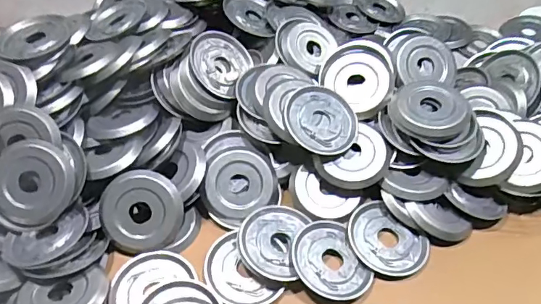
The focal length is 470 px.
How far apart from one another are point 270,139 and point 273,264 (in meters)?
0.144

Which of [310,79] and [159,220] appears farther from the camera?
[310,79]

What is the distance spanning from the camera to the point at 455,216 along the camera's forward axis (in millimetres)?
521

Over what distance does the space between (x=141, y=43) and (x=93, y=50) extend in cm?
6.8

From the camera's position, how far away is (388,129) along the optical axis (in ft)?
1.815

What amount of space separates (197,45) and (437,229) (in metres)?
0.346

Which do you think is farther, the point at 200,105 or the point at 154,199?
the point at 200,105

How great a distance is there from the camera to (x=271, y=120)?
0.530 meters

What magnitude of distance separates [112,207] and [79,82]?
168 millimetres

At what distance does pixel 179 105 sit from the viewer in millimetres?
550

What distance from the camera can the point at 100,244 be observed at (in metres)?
0.505

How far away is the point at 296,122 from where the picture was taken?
527mm

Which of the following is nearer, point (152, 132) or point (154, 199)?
point (154, 199)

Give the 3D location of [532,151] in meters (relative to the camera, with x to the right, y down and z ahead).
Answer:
(0.295, 0.000, 0.534)

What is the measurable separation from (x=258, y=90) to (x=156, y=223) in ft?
0.620

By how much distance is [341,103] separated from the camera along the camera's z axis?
1.837 ft

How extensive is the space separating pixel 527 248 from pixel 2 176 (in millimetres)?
562

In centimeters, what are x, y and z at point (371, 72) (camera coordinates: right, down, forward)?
(12.1, -9.6, 56.7)

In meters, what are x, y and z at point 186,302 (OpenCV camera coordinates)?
(-0.081, 0.145, 0.457)

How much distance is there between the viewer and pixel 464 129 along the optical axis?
1.775 feet

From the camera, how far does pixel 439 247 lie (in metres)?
0.513
